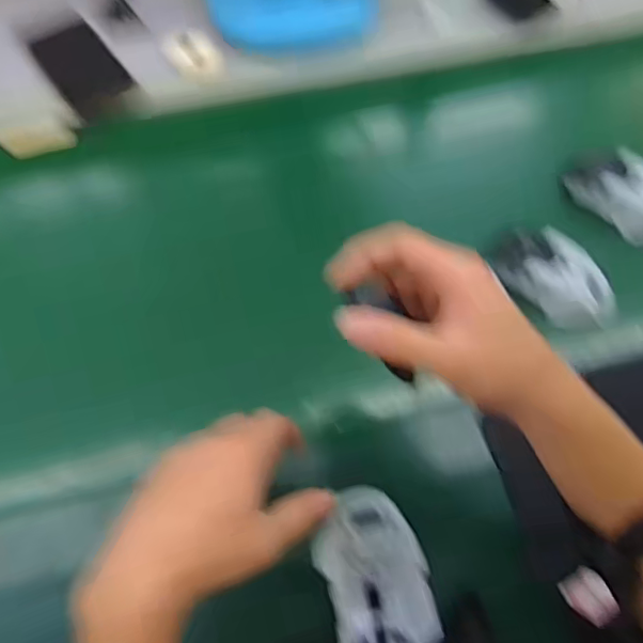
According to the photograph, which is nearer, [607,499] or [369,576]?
[607,499]

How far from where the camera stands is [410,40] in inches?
30.32

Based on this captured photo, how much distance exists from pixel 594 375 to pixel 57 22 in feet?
2.245

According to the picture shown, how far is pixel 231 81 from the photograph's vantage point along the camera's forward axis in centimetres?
78.6

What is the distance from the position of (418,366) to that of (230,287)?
0.579 meters

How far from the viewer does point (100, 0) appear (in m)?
0.728

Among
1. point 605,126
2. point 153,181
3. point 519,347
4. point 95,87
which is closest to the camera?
point 519,347

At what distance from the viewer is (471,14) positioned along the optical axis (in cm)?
73.7

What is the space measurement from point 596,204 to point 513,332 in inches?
13.83

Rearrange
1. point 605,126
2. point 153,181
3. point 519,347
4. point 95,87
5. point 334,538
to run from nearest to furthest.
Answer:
1. point 519,347
2. point 334,538
3. point 95,87
4. point 153,181
5. point 605,126

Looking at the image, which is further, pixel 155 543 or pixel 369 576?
pixel 369 576

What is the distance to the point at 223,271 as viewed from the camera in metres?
0.871

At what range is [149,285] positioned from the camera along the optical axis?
33.30 inches

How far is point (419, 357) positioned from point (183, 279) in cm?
59.2

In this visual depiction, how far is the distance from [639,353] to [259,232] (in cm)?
52.3

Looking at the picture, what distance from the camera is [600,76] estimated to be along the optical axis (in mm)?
873

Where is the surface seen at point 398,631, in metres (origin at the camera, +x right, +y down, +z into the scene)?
(0.053, 0.213, 0.414)

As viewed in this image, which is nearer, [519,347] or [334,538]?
[519,347]

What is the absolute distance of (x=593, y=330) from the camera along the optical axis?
1.749 ft

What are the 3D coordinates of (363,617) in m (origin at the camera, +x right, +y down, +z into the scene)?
(0.029, 0.207, 0.420)

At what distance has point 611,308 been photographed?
549mm

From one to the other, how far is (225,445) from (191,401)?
0.558 m

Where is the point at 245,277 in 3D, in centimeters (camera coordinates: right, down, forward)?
(-11.1, -6.5, 87.7)
